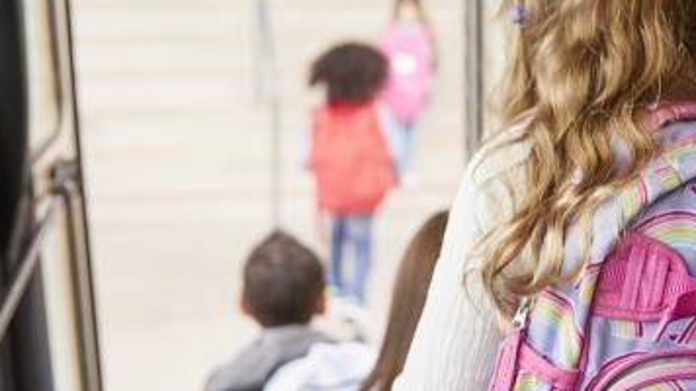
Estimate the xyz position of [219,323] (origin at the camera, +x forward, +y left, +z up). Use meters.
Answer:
(6.76, 0.61, -0.62)

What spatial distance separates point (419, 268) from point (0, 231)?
0.99 meters

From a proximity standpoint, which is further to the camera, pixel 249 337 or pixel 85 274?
pixel 249 337

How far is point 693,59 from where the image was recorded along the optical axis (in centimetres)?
155

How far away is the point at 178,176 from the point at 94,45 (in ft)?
8.49

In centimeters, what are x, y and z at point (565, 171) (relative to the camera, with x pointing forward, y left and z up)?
(146, -23, 3)

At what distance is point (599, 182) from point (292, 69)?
9.48 meters

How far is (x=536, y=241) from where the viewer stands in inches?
55.5

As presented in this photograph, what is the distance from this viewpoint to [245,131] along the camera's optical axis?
9.91 metres

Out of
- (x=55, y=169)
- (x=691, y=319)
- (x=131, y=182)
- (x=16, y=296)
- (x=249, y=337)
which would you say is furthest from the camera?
(x=131, y=182)

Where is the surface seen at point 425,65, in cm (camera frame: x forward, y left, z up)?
(799, -45, 76)

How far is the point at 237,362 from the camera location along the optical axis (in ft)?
10.8

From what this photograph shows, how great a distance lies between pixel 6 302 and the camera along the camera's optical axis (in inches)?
99.0

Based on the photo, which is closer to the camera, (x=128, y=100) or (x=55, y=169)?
(x=55, y=169)

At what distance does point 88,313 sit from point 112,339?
334 cm

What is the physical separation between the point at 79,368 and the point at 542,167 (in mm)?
2119

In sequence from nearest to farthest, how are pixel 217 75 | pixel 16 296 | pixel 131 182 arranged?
pixel 16 296, pixel 131 182, pixel 217 75

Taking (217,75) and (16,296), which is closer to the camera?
(16,296)

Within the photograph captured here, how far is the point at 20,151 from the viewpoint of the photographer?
2862 mm

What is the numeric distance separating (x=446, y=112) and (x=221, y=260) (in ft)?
8.99

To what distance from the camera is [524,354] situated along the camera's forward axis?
1.43m

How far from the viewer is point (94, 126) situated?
998 centimetres

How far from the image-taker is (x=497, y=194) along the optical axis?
1507mm
